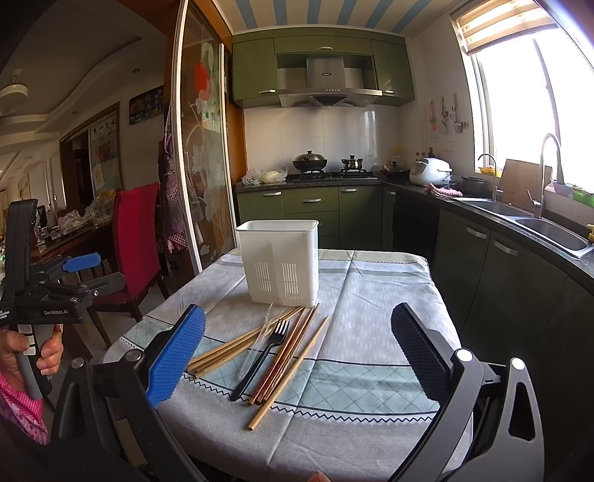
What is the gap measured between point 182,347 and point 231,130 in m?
2.129

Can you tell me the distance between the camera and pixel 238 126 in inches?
79.82

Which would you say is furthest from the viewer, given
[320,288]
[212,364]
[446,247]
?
[446,247]

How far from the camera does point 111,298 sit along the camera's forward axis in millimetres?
939

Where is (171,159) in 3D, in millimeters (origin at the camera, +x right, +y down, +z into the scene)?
(-735, -510, 1148)

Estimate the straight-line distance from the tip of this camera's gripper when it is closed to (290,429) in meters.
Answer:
0.190

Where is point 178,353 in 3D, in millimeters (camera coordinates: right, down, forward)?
(-51, 48, 82)

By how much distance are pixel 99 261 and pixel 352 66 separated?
2.688 meters

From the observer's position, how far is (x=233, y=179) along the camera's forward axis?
188.9 cm

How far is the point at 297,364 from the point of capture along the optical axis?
29.6cm

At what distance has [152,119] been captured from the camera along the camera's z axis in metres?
2.094

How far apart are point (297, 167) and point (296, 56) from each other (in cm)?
115.2

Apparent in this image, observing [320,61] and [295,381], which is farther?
[320,61]

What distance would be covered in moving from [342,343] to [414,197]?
1.256 meters

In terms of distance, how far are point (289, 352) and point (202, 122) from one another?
1.409m

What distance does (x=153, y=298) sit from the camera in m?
1.724

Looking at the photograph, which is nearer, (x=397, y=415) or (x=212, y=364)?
(x=397, y=415)

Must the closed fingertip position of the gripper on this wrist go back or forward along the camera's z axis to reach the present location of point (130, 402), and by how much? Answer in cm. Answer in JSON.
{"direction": "back", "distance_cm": 8.5}

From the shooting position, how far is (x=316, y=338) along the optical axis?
349 millimetres

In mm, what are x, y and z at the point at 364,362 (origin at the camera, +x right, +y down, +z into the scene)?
(100, 170, 288)

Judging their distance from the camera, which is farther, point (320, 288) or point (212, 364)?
point (320, 288)

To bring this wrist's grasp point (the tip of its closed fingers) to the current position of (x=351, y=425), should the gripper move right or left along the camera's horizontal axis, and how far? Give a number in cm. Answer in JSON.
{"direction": "right", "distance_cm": 6.4}

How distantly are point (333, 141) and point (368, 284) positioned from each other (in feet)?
6.936

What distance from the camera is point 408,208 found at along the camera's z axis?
1376 millimetres

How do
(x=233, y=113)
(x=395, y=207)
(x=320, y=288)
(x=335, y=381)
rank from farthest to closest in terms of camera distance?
(x=233, y=113)
(x=395, y=207)
(x=320, y=288)
(x=335, y=381)

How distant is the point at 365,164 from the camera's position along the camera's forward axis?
2.290 m

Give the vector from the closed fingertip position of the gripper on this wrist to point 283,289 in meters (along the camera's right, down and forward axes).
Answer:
(-0.023, 0.047, 0.296)
